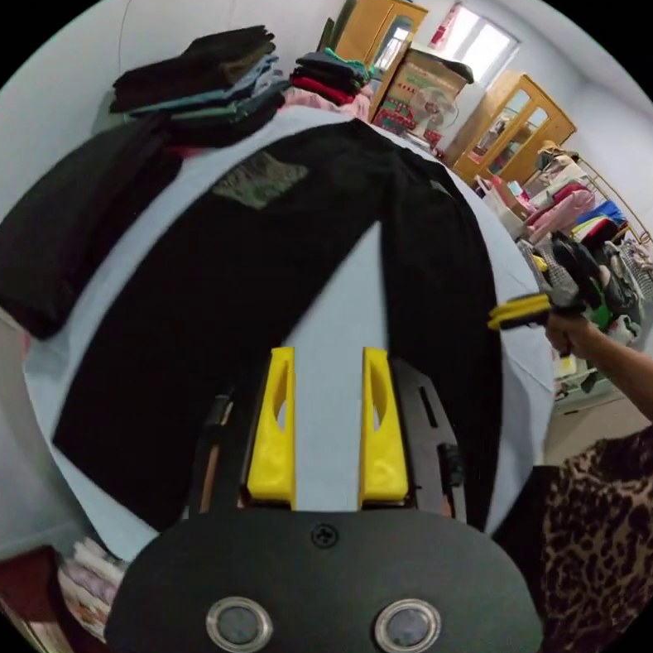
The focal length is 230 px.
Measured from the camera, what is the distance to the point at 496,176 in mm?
2023

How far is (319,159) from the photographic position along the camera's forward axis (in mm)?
443

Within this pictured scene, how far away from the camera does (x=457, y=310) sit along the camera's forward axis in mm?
354

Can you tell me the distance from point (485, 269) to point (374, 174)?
32.3 cm

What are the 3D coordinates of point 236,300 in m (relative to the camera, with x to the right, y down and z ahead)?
(-0.108, -0.034, 0.269)

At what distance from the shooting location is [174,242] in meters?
0.281

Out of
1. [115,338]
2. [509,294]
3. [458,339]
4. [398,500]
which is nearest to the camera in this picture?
[398,500]

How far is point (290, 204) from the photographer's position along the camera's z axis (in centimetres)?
35.5

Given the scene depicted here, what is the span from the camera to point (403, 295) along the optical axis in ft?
1.128

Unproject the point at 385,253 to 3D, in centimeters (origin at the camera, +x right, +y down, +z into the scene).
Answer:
(9.6, -12.1, 36.9)

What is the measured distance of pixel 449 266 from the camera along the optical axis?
1.302 feet

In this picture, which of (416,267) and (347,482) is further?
(416,267)

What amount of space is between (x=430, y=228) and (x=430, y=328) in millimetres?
239

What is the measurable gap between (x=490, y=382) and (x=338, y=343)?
0.265m

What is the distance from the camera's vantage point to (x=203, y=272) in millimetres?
273

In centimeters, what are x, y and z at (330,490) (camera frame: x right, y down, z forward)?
(0.5, 18.7, 22.5)

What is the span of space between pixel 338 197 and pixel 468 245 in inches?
11.99

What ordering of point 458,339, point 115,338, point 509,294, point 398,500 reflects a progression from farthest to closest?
point 509,294, point 458,339, point 115,338, point 398,500

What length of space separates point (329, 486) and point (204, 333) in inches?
8.95

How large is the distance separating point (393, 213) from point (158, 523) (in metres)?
0.592

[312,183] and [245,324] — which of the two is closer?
[245,324]

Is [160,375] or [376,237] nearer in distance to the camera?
[160,375]

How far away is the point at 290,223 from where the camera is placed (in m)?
0.336
